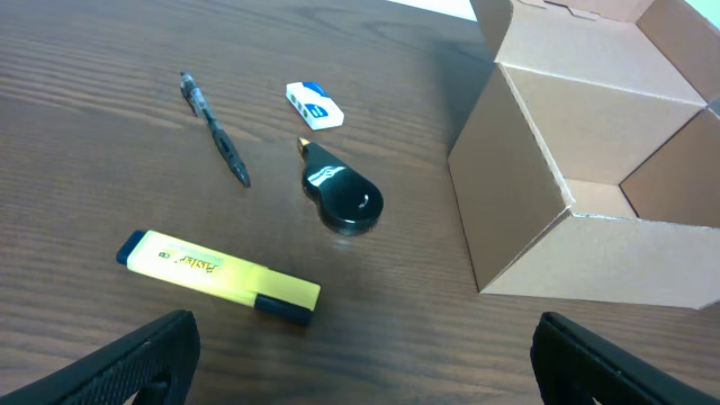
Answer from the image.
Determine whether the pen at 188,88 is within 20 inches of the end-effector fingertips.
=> Yes.
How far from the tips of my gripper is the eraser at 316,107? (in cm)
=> 25.4
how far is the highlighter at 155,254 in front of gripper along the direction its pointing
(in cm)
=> 10.1
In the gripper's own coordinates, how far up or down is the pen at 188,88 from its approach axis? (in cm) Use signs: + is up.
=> 2.4
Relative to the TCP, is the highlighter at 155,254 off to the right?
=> No.
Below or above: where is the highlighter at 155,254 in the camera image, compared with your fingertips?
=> Above.
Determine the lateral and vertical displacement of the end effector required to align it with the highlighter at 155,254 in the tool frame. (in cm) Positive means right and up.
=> (-11.7, -4.5)
